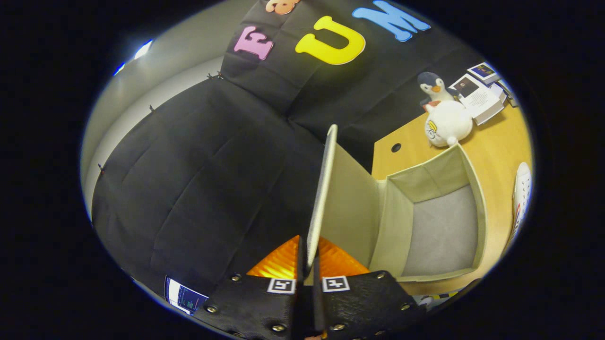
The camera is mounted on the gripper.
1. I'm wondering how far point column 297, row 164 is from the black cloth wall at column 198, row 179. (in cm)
approximately 51.8 centimetres
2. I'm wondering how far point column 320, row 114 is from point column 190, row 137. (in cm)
approximately 73.9 centimetres
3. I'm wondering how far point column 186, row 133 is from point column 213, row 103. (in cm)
approximately 28.3 centimetres
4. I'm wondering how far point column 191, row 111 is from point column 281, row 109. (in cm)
approximately 57.1 centimetres
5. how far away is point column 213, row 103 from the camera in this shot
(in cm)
approximately 70.0 centimetres
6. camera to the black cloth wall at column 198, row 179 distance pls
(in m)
approximately 0.565 metres
